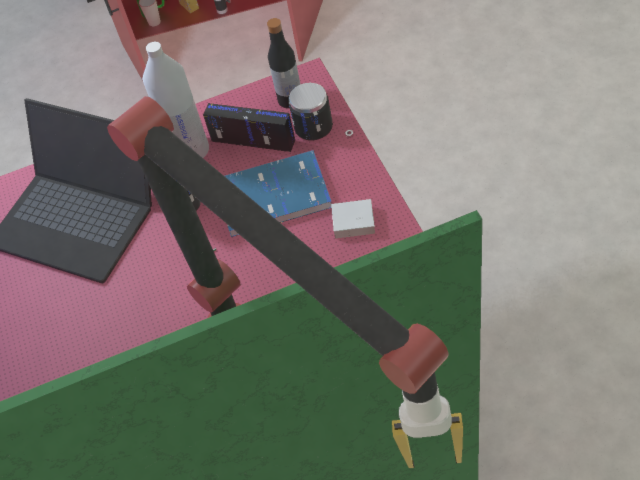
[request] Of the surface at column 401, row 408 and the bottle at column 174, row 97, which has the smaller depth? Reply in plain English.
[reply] The surface at column 401, row 408 and the bottle at column 174, row 97 differ in depth, and the closer of them is the surface at column 401, row 408.
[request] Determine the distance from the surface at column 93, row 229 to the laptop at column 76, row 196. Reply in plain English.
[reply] The distance separating the surface at column 93, row 229 and the laptop at column 76, row 196 is roughly 0.4ft.
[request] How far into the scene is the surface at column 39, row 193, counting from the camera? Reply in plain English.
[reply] The distance between the lens and the surface at column 39, row 193 is 6.9ft.
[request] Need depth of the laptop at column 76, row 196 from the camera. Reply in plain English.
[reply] The distance between the lens and the laptop at column 76, row 196 is 6.9ft.
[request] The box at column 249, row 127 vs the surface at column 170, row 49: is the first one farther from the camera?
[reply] No.
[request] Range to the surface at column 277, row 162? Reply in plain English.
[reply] In camera coordinates, the surface at column 277, row 162 has a depth of 6.8ft.
